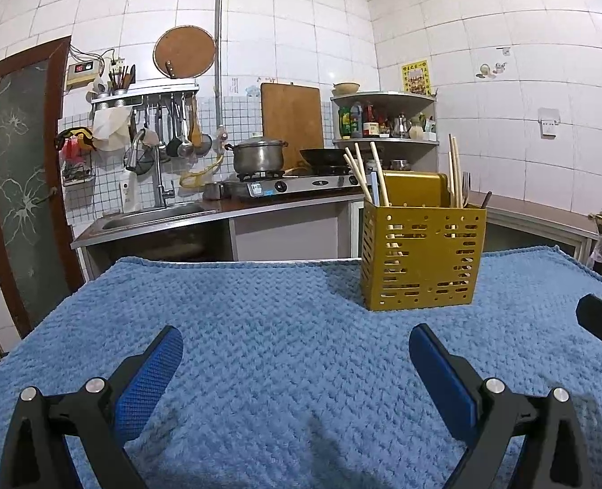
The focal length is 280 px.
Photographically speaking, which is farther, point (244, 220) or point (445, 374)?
point (244, 220)

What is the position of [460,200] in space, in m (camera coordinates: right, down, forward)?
(0.221, -0.061, 0.333)

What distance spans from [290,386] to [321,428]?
0.05 m

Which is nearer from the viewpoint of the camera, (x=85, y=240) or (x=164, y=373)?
(x=164, y=373)

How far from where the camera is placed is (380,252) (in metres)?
0.31

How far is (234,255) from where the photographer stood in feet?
3.52

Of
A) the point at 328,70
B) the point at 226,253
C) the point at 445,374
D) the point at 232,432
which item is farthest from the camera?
the point at 328,70

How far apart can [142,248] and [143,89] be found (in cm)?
84.5

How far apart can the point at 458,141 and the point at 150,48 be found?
78.16 inches

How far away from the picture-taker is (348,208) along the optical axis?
51.87 inches

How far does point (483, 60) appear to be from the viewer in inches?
46.15

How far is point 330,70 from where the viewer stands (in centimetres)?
171.7

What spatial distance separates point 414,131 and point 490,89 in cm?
62.6

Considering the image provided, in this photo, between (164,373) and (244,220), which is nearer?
(164,373)

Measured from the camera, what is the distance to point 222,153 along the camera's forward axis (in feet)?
4.78

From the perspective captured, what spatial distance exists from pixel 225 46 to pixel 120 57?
635 mm

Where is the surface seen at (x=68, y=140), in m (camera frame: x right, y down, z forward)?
(-1.154, -0.533, 0.937)

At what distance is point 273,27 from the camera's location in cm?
141.7

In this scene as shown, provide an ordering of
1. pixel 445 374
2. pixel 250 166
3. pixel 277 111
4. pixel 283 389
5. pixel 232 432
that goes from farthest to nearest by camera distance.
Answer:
pixel 277 111
pixel 250 166
pixel 283 389
pixel 232 432
pixel 445 374

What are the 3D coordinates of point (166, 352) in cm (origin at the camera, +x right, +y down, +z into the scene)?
(-5.1, 4.0, 9.0)

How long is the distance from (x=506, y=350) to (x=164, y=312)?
0.42 m

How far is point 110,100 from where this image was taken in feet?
3.29

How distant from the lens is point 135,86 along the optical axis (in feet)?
3.63
